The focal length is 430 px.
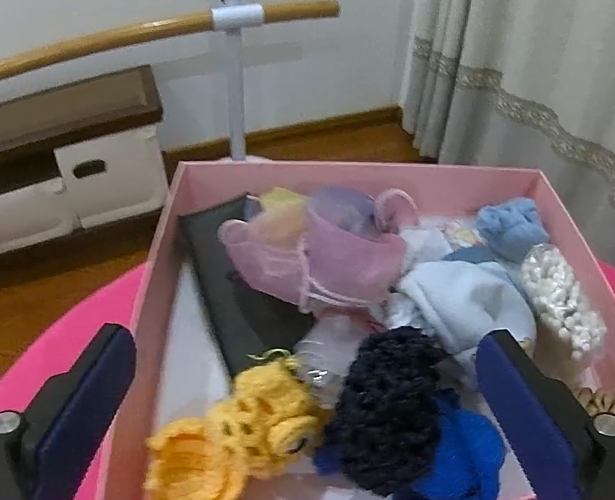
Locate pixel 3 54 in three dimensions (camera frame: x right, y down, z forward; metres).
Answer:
(-0.923, -0.565, 1.016)

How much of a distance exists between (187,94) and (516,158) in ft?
3.536

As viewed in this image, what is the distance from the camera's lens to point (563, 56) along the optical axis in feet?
3.120

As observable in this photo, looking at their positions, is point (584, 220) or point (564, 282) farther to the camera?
point (584, 220)

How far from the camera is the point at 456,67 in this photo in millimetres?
1281

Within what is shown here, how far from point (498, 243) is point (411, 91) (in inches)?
56.22

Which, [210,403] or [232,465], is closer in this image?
[232,465]

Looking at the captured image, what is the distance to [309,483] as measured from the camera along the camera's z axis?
0.239 m

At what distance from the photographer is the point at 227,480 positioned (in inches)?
8.60

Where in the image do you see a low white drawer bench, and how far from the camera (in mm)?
[23, 184], 1023 mm

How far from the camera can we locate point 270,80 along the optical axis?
1.489 m

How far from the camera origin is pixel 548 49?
952 millimetres

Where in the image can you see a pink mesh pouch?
[337, 254]

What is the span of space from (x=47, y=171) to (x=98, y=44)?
0.372 meters

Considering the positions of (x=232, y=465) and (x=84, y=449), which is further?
(x=232, y=465)

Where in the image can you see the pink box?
(156, 282)

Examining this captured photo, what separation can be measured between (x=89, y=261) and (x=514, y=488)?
55.08 inches

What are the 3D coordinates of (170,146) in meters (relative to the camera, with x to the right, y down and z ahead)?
(-0.490, -0.361, 1.504)

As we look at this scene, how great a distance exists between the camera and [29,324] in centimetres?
116.5

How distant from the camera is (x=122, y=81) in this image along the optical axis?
1234 millimetres

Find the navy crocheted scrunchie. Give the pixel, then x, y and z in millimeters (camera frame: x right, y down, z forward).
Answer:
(386, 411), at (37, 77, 200)
